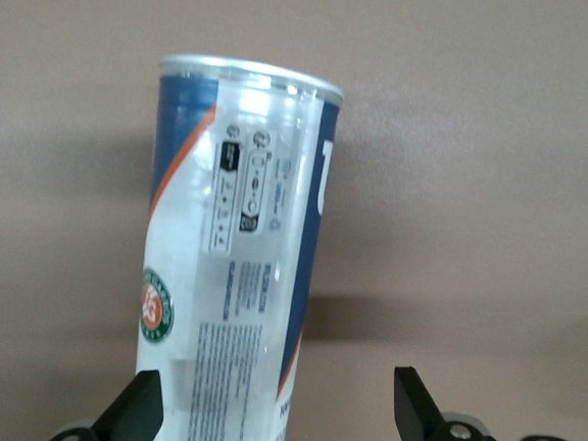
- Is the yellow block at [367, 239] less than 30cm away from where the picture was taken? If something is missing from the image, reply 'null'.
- null
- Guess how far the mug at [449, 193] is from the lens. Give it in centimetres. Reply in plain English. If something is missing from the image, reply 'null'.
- null
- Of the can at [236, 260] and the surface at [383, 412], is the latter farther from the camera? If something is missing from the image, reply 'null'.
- yes
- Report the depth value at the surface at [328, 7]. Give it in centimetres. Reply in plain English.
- Its depth is about 19.5cm.
